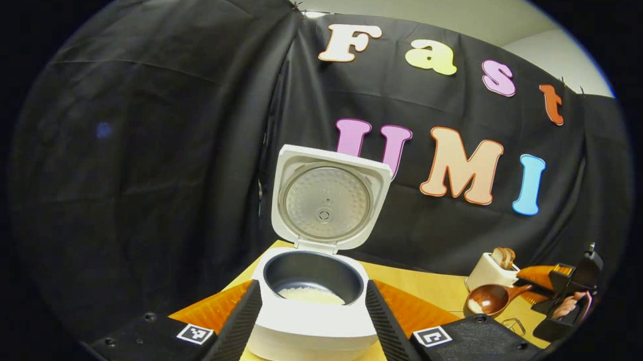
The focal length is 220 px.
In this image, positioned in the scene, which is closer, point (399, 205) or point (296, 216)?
point (296, 216)

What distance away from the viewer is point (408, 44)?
0.708 metres

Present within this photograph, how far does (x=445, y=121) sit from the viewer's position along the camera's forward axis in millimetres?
688

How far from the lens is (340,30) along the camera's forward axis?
81.2 cm

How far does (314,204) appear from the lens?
1.434 ft

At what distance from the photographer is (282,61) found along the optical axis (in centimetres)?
79.0

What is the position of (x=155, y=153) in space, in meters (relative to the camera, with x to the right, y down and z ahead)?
(-0.443, -0.090, 0.441)

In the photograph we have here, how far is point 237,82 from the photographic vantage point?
2.122ft

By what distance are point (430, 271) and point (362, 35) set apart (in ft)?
4.130

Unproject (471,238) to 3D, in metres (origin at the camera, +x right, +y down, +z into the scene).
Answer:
(0.618, 0.259, 0.680)

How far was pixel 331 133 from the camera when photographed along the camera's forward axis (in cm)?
85.6

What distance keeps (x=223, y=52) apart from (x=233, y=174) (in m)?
0.513

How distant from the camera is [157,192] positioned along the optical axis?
0.468 meters

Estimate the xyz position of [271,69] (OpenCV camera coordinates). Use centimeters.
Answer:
(-20.2, -52.9, 75.5)

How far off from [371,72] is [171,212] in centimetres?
94.7

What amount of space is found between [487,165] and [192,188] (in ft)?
3.504

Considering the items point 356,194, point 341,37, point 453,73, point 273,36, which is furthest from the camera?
point 341,37

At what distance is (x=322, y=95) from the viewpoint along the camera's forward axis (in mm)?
846

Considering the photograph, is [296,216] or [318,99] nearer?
[296,216]

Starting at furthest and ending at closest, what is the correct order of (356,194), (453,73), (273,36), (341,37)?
(341,37)
(273,36)
(453,73)
(356,194)

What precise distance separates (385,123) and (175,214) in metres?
0.825

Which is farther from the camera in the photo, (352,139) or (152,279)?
(352,139)

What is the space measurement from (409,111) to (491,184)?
467 mm
